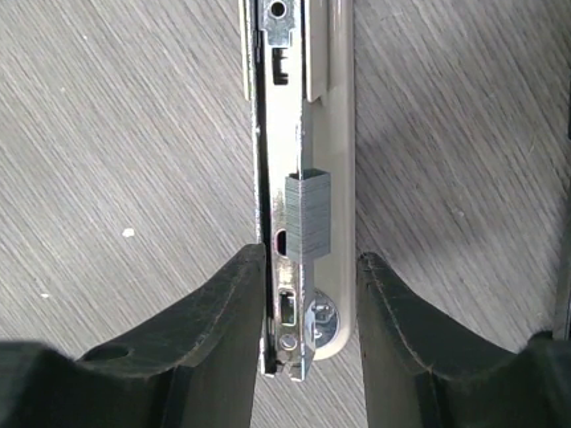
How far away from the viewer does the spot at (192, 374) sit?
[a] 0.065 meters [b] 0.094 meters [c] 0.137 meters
[a]
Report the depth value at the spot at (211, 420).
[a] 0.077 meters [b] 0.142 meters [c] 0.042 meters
[a]
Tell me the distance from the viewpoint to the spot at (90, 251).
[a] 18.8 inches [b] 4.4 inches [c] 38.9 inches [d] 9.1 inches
[d]
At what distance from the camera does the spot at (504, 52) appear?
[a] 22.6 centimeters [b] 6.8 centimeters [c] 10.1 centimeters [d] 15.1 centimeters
[d]
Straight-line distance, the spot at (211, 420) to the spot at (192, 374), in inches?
0.6 inches.
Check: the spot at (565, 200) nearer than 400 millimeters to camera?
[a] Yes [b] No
[a]
